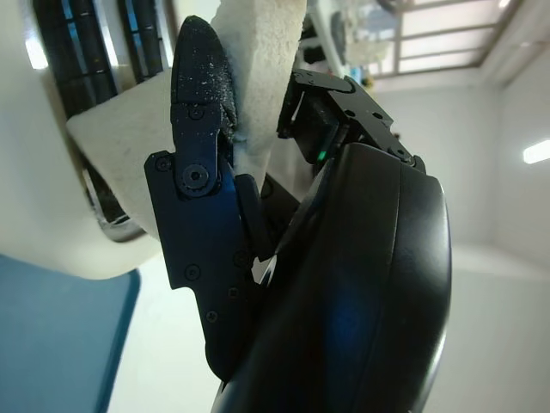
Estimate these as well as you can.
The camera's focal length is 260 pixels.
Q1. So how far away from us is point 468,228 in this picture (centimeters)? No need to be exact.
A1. 329

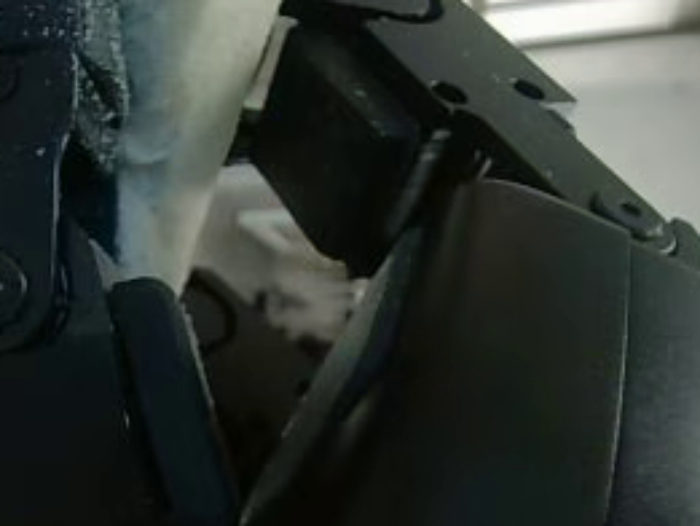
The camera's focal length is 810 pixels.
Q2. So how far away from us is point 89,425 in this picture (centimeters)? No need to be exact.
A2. 7

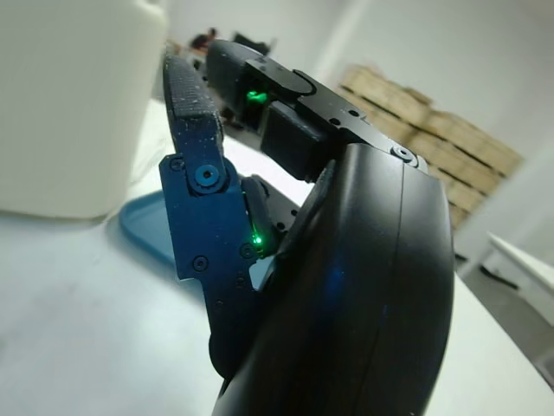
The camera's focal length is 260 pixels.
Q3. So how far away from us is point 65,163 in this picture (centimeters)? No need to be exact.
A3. 18

